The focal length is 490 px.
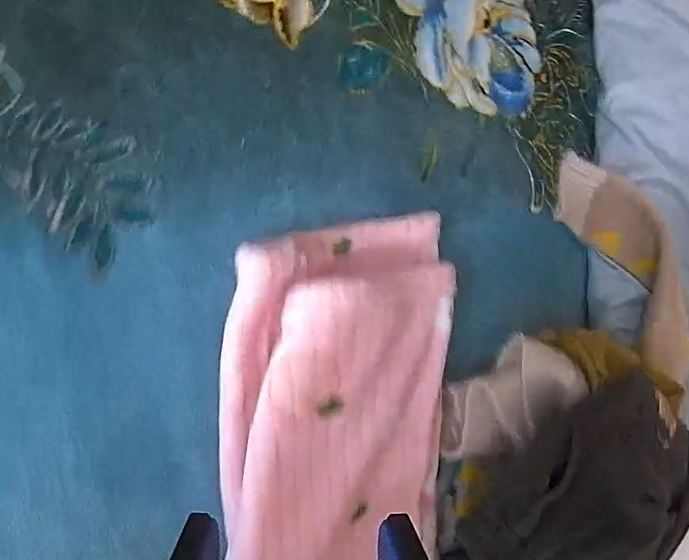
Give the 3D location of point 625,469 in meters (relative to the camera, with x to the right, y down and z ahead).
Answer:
(0.247, 0.145, 0.343)

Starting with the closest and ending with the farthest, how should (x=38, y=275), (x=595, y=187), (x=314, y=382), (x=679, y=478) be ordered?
(x=38, y=275), (x=314, y=382), (x=679, y=478), (x=595, y=187)

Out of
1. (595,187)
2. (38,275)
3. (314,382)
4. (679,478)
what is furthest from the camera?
(595,187)

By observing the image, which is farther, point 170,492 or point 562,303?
point 562,303

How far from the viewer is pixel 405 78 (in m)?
0.344

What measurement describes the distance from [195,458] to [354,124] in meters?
0.233

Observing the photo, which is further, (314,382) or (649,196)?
(649,196)

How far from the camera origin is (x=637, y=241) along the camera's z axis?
0.491 m

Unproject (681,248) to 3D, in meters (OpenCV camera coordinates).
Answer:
(0.414, -0.064, 0.495)

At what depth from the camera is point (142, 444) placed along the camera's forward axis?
23.1cm

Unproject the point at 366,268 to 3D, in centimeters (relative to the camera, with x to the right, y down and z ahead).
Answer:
(1.4, -0.8, 31.1)

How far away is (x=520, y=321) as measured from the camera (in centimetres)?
45.2

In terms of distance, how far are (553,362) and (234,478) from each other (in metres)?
0.280

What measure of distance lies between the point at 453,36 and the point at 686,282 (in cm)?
41.8

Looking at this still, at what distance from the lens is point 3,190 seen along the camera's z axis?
18.8 centimetres

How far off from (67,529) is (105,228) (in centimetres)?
16.1

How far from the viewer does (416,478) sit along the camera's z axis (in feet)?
1.145

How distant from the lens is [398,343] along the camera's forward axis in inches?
12.73

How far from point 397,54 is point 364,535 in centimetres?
36.0

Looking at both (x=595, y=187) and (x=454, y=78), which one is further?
(x=595, y=187)

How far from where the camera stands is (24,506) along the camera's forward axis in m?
0.188

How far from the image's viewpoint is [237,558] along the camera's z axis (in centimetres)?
25.9

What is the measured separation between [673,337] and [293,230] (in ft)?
1.556
